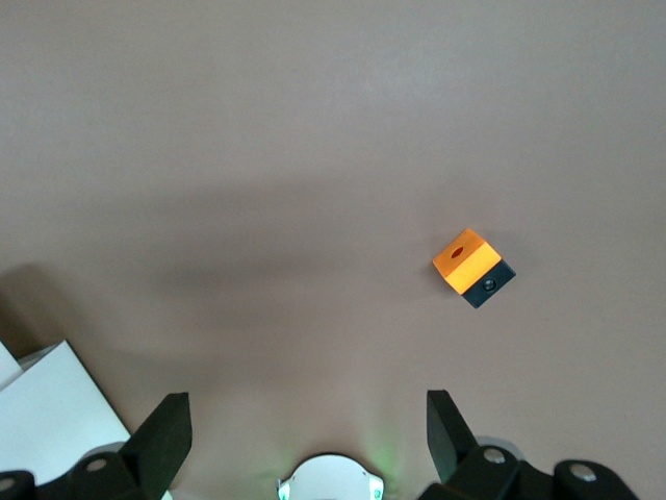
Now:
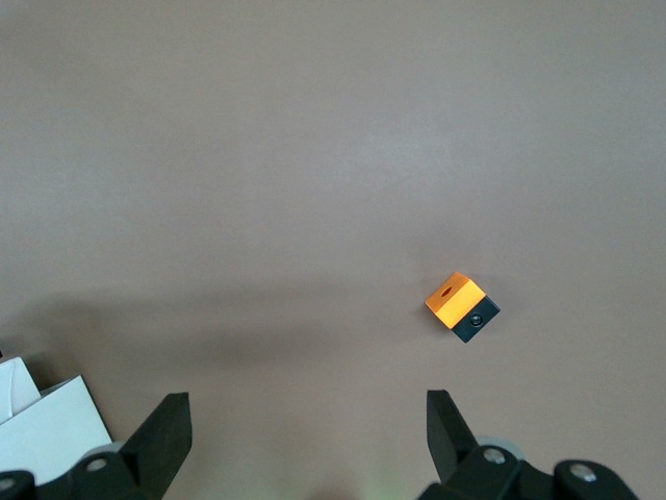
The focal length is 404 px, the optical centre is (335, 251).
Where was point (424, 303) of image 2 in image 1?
[431, 262]
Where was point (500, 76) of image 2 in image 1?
out of view
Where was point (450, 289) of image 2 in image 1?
[461, 249]
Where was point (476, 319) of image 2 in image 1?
[488, 284]
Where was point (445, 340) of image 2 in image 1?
[454, 301]
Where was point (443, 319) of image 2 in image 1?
[453, 284]
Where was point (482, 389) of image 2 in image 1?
[487, 347]
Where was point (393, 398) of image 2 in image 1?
[395, 357]
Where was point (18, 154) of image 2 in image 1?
out of view
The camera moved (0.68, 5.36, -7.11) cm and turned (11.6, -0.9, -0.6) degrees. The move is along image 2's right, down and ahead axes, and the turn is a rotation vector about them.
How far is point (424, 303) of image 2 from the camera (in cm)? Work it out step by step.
Same point in image 1: (431, 262)
Lens distortion: small
Without the rotation = (431, 262) rotated by (-11.6, 0.9, 0.6) degrees = (440, 347)
Parallax in y = 347 − 303 = 44 px
Pixels from centre = 347 − 251 = 96 px
Depth = (focal length × move down − pixels from centre × move ahead) / parallax = (404 × 5.36 − 96 × (-7.11)) / 44 = (2165.44 − (-682.56)) / 44 = 2848 / 44 = 64.7 cm
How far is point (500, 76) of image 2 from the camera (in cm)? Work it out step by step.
Same point in image 1: out of view, so can't triangulate
Estimated depth ≈ 61.1 cm
